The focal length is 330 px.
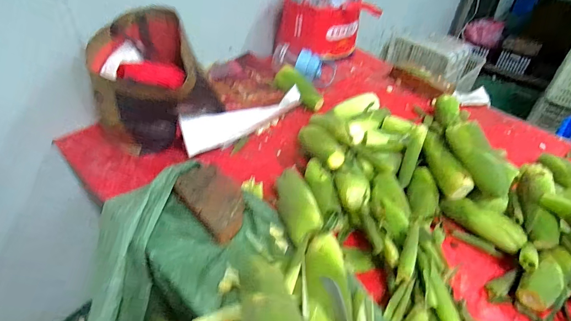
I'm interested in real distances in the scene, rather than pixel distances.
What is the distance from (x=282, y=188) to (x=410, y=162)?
0.336 meters

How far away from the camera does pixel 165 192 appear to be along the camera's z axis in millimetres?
711

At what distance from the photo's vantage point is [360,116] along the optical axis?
0.991 m

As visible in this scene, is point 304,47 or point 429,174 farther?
point 304,47

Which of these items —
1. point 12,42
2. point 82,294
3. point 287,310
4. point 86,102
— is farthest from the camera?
point 82,294

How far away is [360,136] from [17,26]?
0.819 meters

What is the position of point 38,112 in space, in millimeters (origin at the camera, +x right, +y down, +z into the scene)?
(-613, -118, 820)

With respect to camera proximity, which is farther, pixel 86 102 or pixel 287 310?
pixel 86 102

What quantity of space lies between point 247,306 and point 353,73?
1097 mm

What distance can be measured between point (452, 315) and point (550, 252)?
0.976 feet

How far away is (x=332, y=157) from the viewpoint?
2.566ft

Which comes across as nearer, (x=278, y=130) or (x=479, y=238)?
(x=479, y=238)

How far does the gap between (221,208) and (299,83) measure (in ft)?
1.749

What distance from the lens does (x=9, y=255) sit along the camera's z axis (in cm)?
96.7

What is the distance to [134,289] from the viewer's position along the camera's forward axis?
68.3 centimetres

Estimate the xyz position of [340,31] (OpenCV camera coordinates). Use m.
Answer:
(0.203, -0.472, 1.212)

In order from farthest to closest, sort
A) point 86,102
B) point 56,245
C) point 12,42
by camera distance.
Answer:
point 56,245 → point 86,102 → point 12,42

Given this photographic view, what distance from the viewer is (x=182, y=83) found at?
69.7 cm

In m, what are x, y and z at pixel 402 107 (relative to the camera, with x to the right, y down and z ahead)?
(0.413, -0.186, 1.171)

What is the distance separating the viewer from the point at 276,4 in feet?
4.146

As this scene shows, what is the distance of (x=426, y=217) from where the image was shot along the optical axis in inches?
28.23

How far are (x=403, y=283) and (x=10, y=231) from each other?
1036 mm

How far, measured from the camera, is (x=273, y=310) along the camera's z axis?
0.368m
